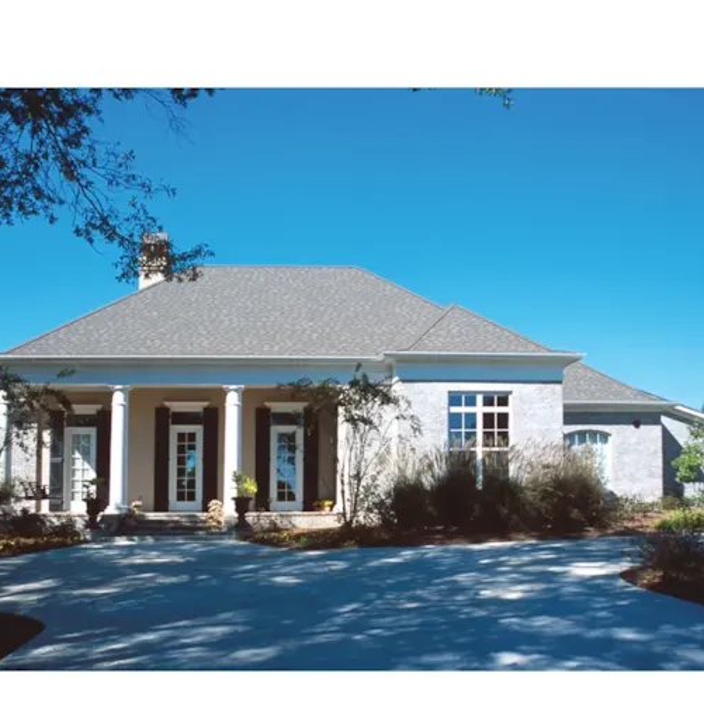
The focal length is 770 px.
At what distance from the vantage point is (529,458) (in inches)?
519

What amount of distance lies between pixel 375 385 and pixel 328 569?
13.8 feet

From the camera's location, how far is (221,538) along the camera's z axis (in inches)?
506

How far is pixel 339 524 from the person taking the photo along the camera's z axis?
13609 mm

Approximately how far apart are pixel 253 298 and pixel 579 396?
7454 millimetres

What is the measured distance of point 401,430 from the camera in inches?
556

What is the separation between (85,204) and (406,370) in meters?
8.05

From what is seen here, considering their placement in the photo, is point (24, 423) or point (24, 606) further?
point (24, 423)

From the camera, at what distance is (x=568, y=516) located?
11944 mm

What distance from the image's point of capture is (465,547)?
411 inches

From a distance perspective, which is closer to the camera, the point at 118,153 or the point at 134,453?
the point at 118,153

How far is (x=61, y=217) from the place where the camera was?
7.21m

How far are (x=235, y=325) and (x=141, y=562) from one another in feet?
22.7

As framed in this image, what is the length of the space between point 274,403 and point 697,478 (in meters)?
9.70

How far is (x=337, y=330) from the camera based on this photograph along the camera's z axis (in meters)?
15.8

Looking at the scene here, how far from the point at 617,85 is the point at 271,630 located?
4.90 m

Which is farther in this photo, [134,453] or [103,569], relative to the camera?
[134,453]

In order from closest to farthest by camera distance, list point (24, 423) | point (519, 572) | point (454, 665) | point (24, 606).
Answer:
point (454, 665)
point (24, 606)
point (519, 572)
point (24, 423)

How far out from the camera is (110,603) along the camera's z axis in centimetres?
675

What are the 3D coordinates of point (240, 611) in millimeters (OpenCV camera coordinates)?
(-913, 2139, 6272)

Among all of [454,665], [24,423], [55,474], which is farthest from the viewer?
[55,474]

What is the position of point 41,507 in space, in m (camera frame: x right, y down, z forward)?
(-6.13, 3.08, 15.09)

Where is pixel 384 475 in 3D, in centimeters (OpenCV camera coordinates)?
(58, 222, 1380)
